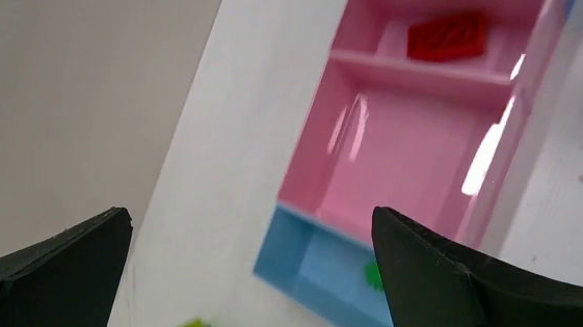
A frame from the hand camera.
Before I do anything, I need to know how wide the red lego at pixel (444, 38) is.
1) 9 mm
2) 15 mm
3) 24 mm
4) 39 mm
Answer: 4) 39 mm
What depth would a depth sensor at the camera report for the red lego at pixel (444, 38)?
1) 759 mm
2) 368 mm
Answer: 2) 368 mm
